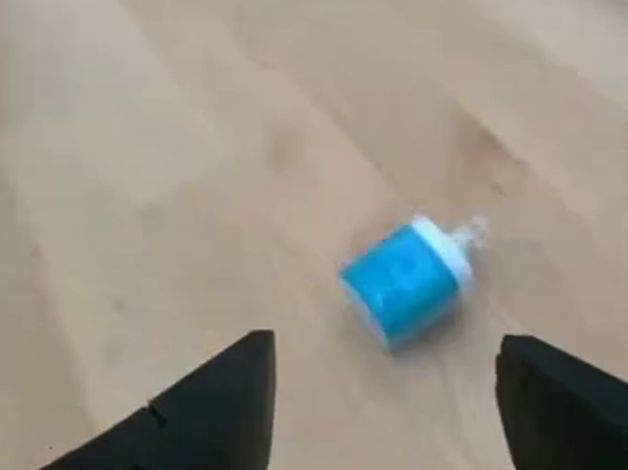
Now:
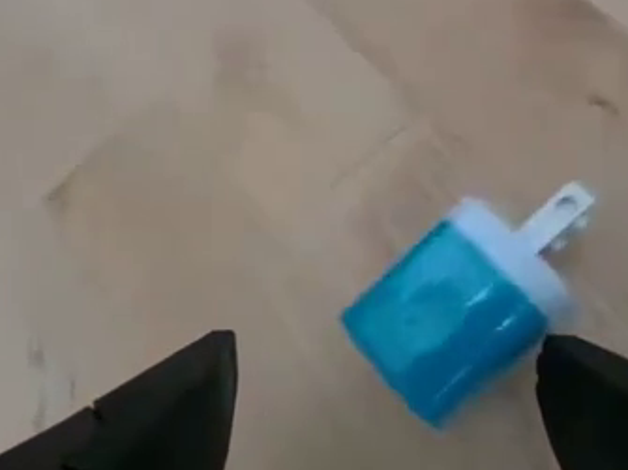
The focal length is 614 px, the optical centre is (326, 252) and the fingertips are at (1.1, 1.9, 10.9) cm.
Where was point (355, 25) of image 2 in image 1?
[357, 133]
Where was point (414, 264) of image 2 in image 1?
[390, 247]
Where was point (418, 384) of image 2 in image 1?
[386, 306]
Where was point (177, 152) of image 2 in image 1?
[235, 191]
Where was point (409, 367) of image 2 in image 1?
[379, 296]
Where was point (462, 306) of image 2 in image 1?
[414, 269]
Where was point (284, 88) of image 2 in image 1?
[309, 163]
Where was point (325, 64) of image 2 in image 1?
[336, 153]
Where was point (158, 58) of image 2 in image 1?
[228, 137]
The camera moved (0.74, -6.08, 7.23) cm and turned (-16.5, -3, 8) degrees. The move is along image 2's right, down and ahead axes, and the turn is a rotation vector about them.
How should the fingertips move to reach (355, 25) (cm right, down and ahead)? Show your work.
Same point in image 1: (357, 133)
Lens distortion: small
Without the rotation = (357, 133) rotated by (16.5, 3, -8) degrees = (362, -74)
Disparity in y = -74 − 25 = -99 px
Pixels from centre = -74 − 252 = -326 px
Depth = (focal length × move down − pixels from centre × move ahead) / disparity = (614 × (-6.08) − (-326) × 7.23) / (-99) = (-3733.12 − (-2356.98)) / (-99) = -1376.14 / (-99) = 13.9 cm
Right of the camera = (x − centre x) × depth / focal length = (355 − 326) × 13.9 / 614 = 0.7 cm
Down from the camera = (y − centre y) × depth / focal length = (25 − 252) × 13.9 / 614 = -5.1 cm
Offset = (right, down, depth) − fingertips = (0.7, -5.1, 13.9) − (1.1, 1.9, 10.9) = (-0.4, -7.0, 3.0) cm
Would closing now pinch that exact spot? no
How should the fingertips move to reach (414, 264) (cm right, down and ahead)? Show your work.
Same point in image 1: (390, 247)
Lens distortion: small
Without the rotation = (390, 247) rotated by (16.5, 3, -8) degrees = (412, 53)
Disparity in y = 53 − 264 = -211 px
Pixels from centre = 53 − 252 = -199 px
Depth = (focal length × move down − pixels from centre × move ahead) / disparity = (614 × (-6.08) − (-199) × 7.23) / (-211) = (-3733.12 − (-1438.77)) / (-211) = -2294.35 / (-211) = 10.9 cm
Right of the camera = (x − centre x) × depth / focal length = (414 − 326) × 10.9 / 614 = 1.6 cm
Down from the camera = (y − centre y) × depth / focal length = (264 − 252) × 10.9 / 614 = 0.2 cm
Offset = (right, down, depth) − fingertips = (1.6, 0.2, 10.9) − (1.1, 1.9, 10.9) = (0.5, -1.7, 0.0) cm
Would closing now pinch that exact spot? maybe
